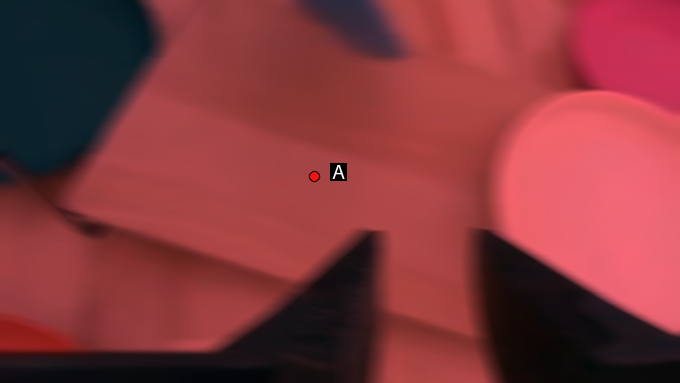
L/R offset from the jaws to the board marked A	left: 2.2in
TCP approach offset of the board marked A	7.5in
